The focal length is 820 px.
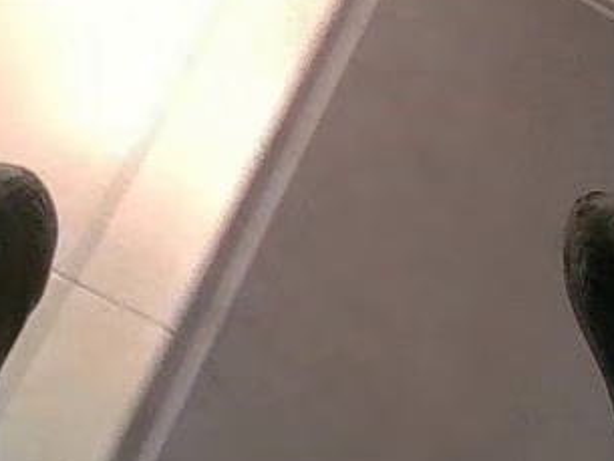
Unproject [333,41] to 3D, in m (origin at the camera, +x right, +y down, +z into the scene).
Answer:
(0.030, -0.216, 0.919)

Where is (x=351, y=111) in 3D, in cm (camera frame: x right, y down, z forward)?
(4.9, -13.3, 90.3)

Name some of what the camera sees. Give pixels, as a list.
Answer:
- grey mat (476, 335)

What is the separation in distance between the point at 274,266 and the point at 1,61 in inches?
13.73

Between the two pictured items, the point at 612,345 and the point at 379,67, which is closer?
the point at 612,345

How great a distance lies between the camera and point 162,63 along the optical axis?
82.5cm

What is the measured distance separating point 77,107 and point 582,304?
0.760 meters

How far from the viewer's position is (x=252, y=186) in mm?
861

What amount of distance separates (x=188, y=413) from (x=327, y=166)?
0.293m

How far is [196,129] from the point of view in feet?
2.708

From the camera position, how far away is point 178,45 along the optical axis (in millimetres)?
831

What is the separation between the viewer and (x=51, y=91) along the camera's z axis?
0.798 metres

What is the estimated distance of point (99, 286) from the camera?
2.545ft

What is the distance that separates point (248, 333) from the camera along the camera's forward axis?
835mm

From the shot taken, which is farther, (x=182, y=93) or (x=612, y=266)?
(x=182, y=93)

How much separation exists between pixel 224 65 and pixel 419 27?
246 millimetres

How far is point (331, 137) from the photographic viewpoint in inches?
35.19

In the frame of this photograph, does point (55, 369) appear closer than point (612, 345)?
No
